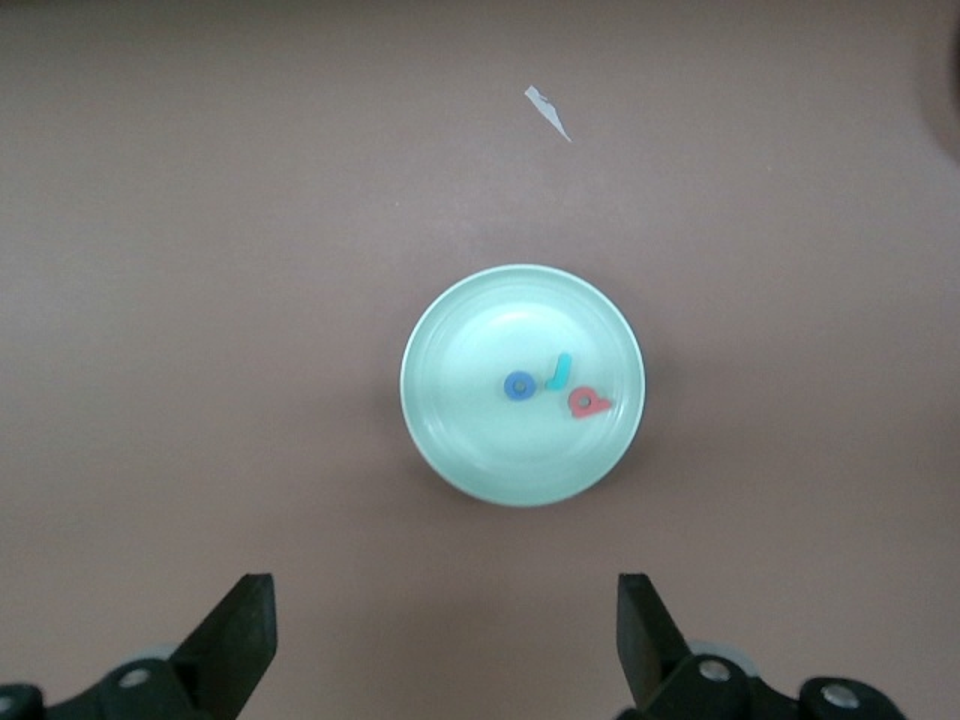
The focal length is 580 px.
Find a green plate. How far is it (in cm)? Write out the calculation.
Position in the image: (521, 374)
Endpoints: (401, 385), (644, 385)
Size in the image = 644 - 401 = 243 px
Actual size ≈ 19.6 cm
Distance from the camera = focal length × actual size / size in the image = 580 × 19.6 / 243 = 46.8 cm
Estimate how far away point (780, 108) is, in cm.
45.9
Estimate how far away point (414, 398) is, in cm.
47.9
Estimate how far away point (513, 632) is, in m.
0.525
